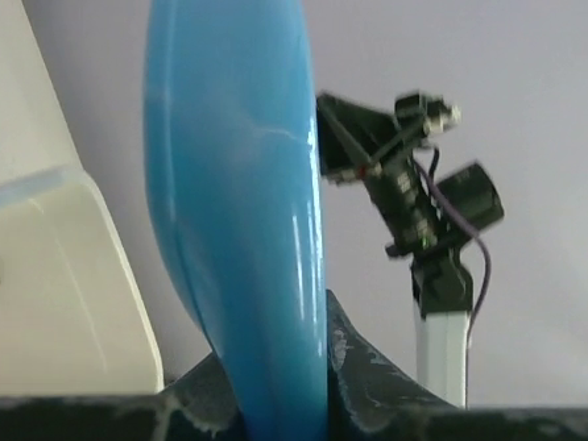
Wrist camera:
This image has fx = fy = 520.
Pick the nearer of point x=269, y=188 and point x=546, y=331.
point x=269, y=188

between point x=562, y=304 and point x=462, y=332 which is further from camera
point x=562, y=304

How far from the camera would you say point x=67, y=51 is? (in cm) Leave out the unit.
81.7

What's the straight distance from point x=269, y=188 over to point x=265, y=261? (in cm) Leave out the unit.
1.1

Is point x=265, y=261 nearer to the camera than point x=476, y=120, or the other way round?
point x=265, y=261

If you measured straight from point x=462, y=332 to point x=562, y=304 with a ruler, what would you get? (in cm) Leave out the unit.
46.7

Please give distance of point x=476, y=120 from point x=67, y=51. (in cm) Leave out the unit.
66.3

